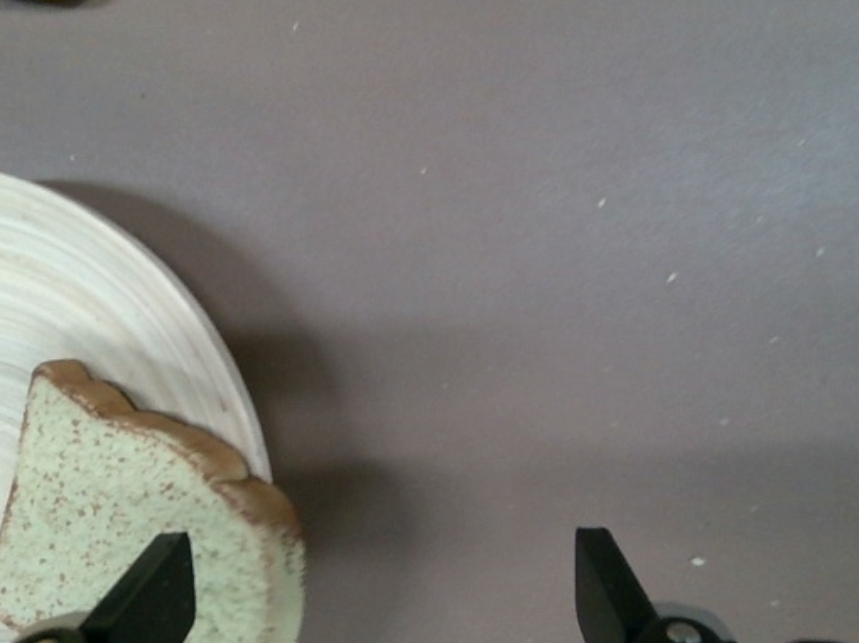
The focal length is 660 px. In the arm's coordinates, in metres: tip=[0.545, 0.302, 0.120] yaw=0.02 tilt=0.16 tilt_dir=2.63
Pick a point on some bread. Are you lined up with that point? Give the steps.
Bread: at (110, 475)
Where the gripper would land: (438, 432)
Error right in the picture: about -0.126 m
Error up in the picture: about -0.009 m
Picture right, in the arm's axes = (cos(yaw), sin(yaw)) = (cos(0.02), sin(0.02)) = (1.000, 0.020)
Picture up, in the arm's axes = (-sin(yaw), cos(yaw)) = (-0.020, 1.000)
Move = error right * picture right + error up * picture up = -0.126 * (1.000, 0.020) + (-0.009) * (-0.020, 1.000) = (-0.126, -0.012) m
New position = tip + move = (0.545, 0.302) + (-0.126, -0.012) = (0.419, 0.290) m
Distance to move = sqrt((-0.126)^2 + (-0.012)^2) = 0.127 m
Lined up (within 0.02 m)? 0.127 >= 0.02, so no
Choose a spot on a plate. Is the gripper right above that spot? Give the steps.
Plate: at (5, 277)
Where the gripper would land: (438, 432)
Error right in the picture: about -0.183 m
Error up in the picture: about 0.070 m
Picture right, in the arm's axes = (cos(yaw), sin(yaw)) = (cos(0.02), sin(0.02)) = (1.000, 0.020)
Picture up, in the arm's axes = (-sin(yaw), cos(yaw)) = (-0.020, 1.000)
Move = error right * picture right + error up * picture up = -0.183 * (1.000, 0.020) + 0.070 * (-0.020, 1.000) = (-0.184, 0.066) m
New position = tip + move = (0.545, 0.302) + (-0.184, 0.066) = (0.361, 0.368) m
Distance to move = sqrt((-0.184)^2 + 0.066^2) = 0.195 m
Lined up (within 0.02 m)? 0.195 >= 0.02, so no
